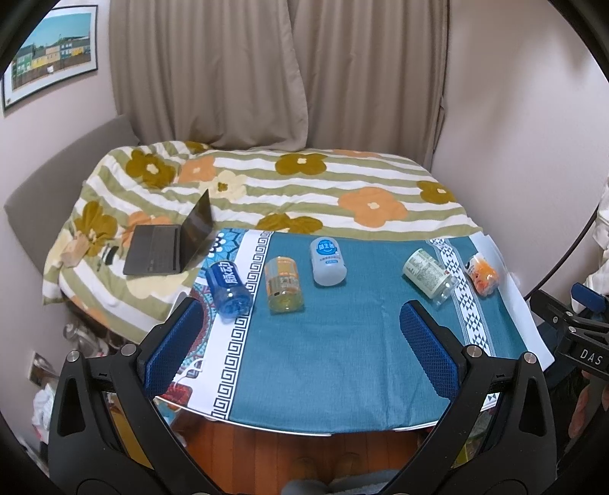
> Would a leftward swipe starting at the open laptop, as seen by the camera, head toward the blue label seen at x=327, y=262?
No
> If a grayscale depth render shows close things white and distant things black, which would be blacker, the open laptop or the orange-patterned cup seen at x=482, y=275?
The open laptop
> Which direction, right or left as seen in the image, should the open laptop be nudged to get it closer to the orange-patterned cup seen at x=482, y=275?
Right
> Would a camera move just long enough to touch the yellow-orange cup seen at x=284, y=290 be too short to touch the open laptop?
Yes
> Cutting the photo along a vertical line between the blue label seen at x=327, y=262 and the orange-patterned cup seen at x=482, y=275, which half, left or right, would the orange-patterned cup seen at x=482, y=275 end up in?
Right
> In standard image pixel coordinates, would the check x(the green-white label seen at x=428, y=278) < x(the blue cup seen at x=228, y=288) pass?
No
